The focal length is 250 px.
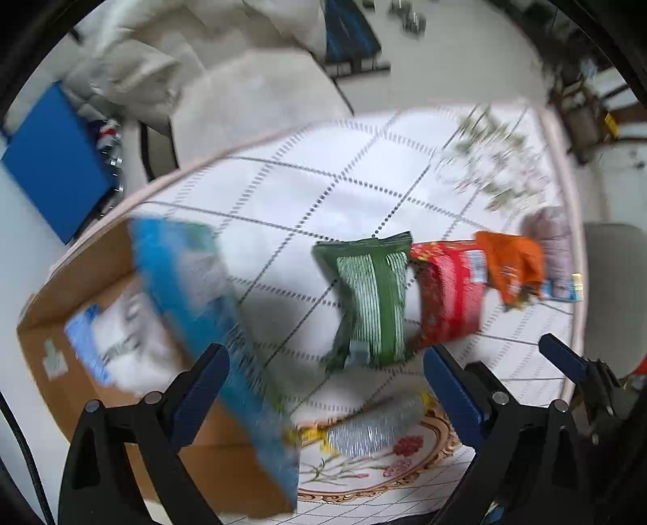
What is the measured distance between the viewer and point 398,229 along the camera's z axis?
0.648ft

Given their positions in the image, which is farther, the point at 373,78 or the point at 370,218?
the point at 373,78

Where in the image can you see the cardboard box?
(81, 279)

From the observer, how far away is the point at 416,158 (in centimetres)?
18.9

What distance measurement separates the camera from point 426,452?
237mm

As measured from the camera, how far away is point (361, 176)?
0.190m

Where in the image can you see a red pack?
[449, 291]

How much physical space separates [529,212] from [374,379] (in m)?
0.246

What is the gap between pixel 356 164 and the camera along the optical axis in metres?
0.189

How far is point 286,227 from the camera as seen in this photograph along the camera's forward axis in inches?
7.66

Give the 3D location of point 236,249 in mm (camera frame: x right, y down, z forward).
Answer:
(-74, -20, 196)

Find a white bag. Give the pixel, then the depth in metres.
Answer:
[121, 335], 0.154 metres

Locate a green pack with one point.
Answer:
(374,301)

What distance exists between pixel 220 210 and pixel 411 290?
17.7cm

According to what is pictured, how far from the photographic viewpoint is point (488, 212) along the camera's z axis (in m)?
0.197

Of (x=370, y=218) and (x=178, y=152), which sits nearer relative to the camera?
(x=370, y=218)

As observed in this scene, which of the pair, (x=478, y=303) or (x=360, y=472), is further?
(x=360, y=472)

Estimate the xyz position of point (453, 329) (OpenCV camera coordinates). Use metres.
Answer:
(0.116, 0.050, 0.199)

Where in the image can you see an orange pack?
(514, 263)

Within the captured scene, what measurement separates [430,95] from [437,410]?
115.5 centimetres

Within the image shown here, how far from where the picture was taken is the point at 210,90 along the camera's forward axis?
1.414 ft

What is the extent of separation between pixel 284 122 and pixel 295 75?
141mm

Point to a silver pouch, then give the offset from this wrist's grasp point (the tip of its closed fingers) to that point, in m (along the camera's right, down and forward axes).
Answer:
(372, 424), offset (0.050, 0.126, 0.095)
